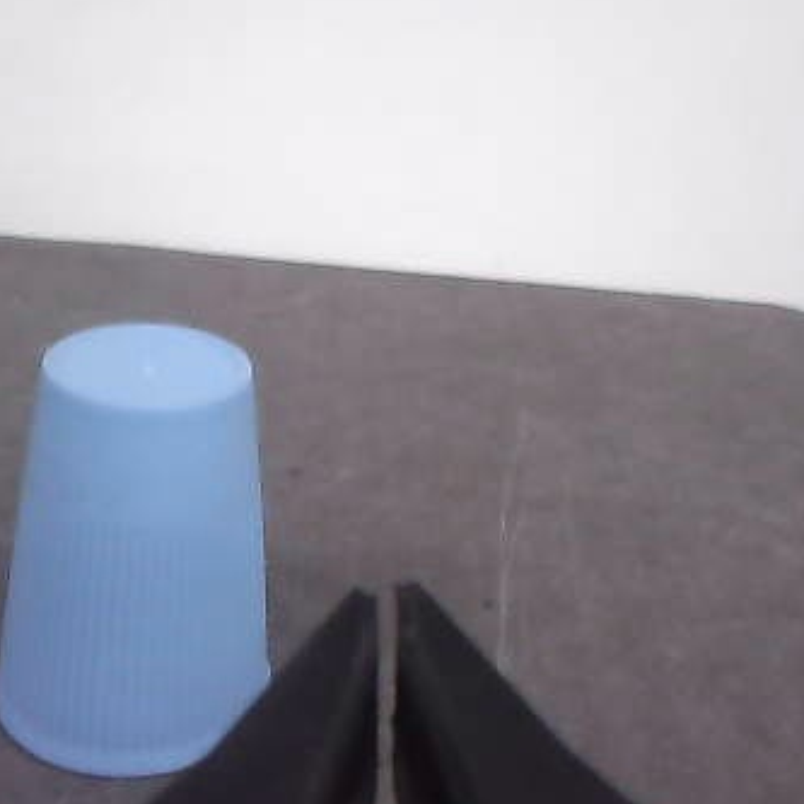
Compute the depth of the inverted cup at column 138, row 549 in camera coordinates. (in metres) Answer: approximately 0.289 metres
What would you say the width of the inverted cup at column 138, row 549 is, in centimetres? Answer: approximately 7.0 centimetres
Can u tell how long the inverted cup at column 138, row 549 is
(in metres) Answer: approximately 0.128 metres
